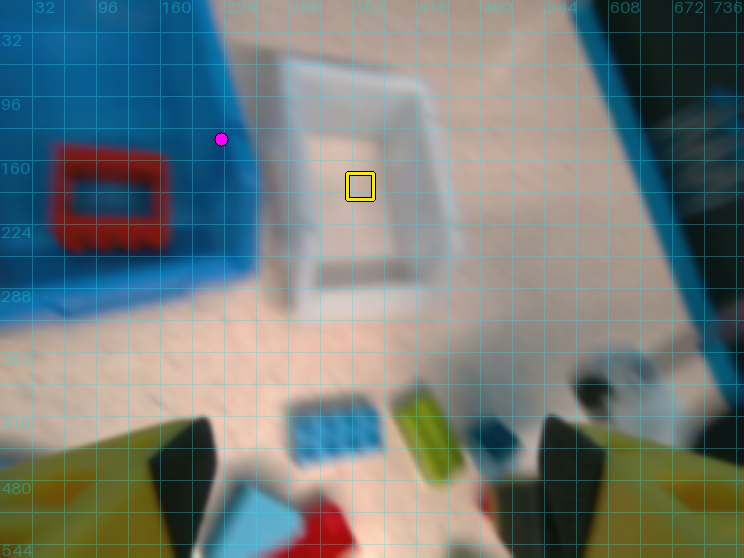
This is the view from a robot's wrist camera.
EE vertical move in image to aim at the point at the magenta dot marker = up
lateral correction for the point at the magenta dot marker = left
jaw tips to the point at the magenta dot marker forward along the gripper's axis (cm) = 19.2
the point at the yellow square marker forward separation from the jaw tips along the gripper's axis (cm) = 32.2
